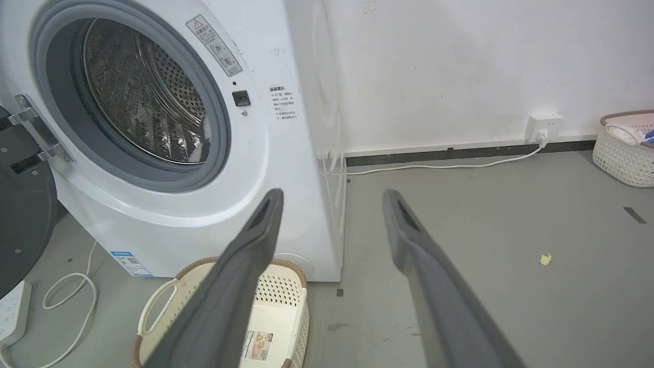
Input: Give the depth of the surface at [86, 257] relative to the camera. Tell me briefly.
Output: Roughly 83.1 centimetres.
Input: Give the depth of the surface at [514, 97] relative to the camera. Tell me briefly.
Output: Roughly 80.1 centimetres.
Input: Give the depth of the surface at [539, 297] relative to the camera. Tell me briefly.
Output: Roughly 52.2 centimetres.
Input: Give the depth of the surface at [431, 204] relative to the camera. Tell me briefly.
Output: Roughly 79.0 centimetres.
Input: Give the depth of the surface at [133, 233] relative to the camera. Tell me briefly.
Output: Roughly 57.2 centimetres.
